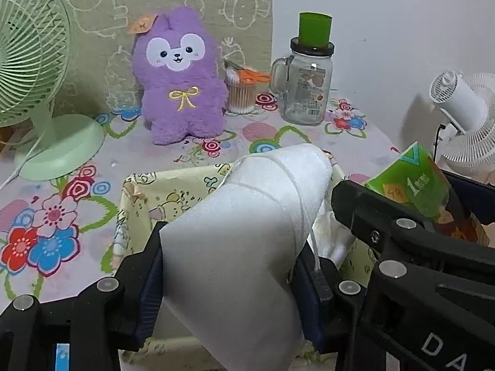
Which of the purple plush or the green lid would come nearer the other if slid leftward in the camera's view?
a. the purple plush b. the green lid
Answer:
b.
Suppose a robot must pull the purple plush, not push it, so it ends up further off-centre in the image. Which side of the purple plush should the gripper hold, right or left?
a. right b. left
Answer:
b.
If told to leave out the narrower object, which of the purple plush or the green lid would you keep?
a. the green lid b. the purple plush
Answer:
b.
